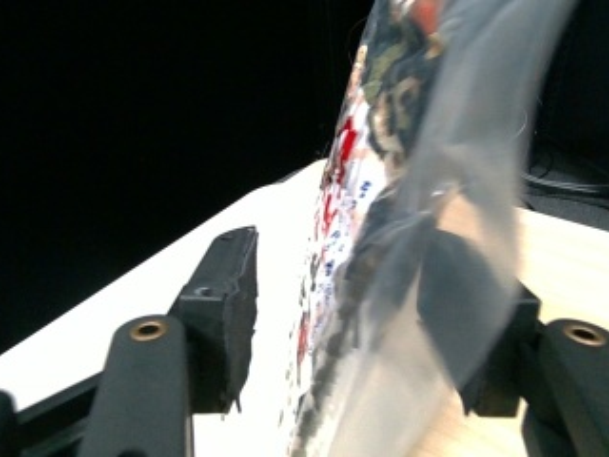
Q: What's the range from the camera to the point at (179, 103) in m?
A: 0.85
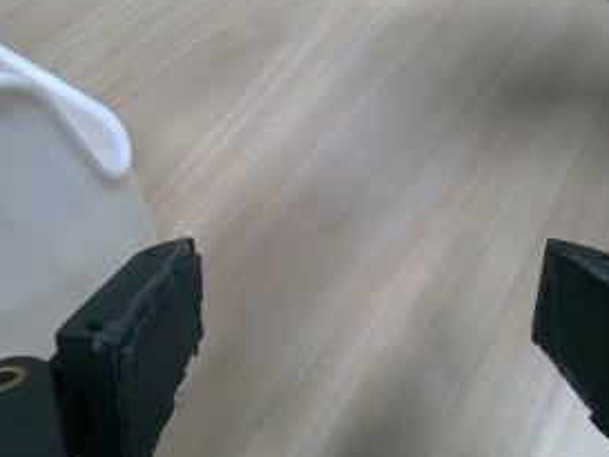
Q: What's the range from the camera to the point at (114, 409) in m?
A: 0.06
